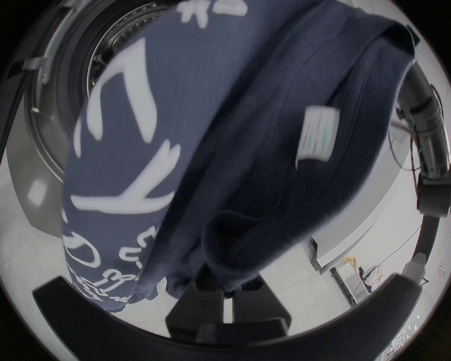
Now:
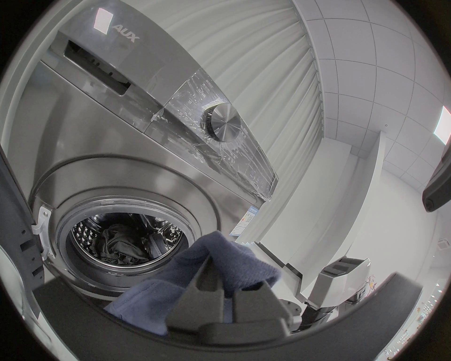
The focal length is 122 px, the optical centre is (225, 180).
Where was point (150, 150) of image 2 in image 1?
out of view
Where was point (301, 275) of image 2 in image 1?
[316, 244]
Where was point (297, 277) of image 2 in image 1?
[313, 246]
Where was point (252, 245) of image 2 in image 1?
hidden
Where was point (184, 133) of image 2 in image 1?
out of view
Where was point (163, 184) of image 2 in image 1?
out of view
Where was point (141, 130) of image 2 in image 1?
out of view
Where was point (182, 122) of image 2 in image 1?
out of view
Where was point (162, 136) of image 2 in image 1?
out of view
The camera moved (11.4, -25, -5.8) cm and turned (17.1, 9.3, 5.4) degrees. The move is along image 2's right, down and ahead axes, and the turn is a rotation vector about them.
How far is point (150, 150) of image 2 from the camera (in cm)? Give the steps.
Match in image 1: out of view, so can't triangulate
Estimated depth ≈ 13.9 cm
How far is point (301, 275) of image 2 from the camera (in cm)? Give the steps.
Match in image 1: (316, 244)
Lens distortion: too large to triangulate
Estimated depth ≈ 173.1 cm
